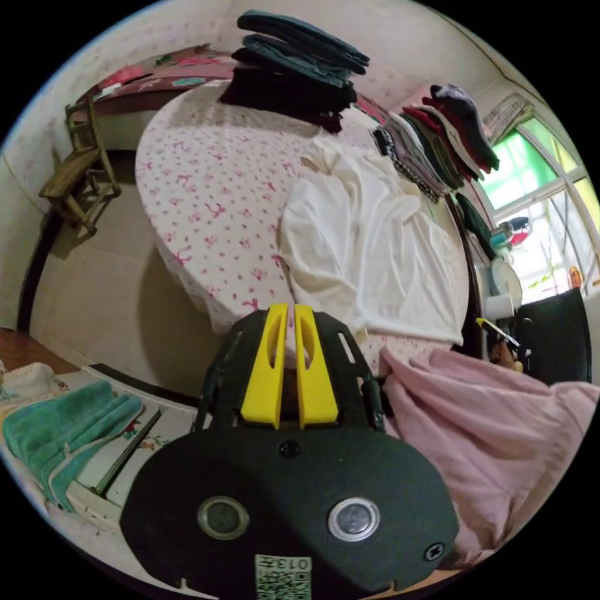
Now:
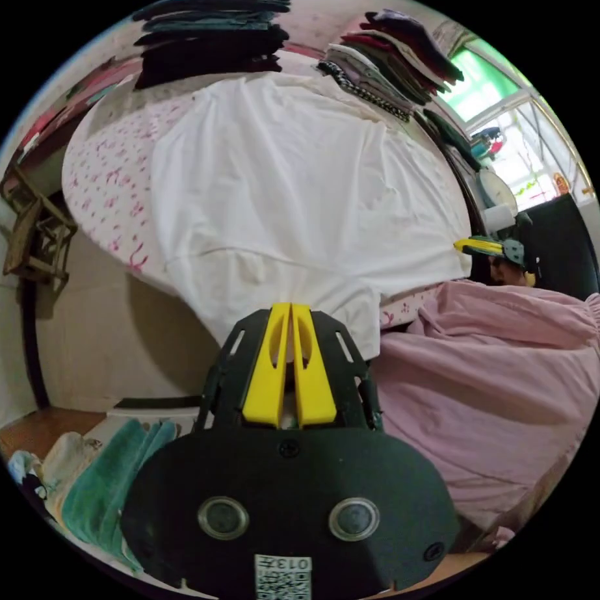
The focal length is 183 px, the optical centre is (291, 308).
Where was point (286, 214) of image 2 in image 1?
[303, 265]
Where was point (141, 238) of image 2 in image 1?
[191, 241]
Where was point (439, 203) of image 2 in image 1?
[442, 284]
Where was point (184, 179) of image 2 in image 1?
[238, 210]
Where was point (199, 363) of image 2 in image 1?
[184, 362]
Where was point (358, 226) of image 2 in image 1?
[357, 289]
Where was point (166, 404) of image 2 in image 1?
[139, 387]
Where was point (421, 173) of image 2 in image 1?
[433, 255]
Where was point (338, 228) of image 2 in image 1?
[340, 287]
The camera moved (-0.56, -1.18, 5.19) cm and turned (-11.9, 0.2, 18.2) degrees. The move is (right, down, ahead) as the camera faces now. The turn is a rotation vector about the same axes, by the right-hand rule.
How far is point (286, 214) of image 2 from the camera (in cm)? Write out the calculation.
Match in image 1: (303, 265)
Lens distortion: too large to triangulate
Depth: about 19.1 cm
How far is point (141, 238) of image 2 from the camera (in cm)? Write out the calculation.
Match in image 1: (191, 241)
Lens distortion: too large to triangulate
Depth: about 14.0 cm
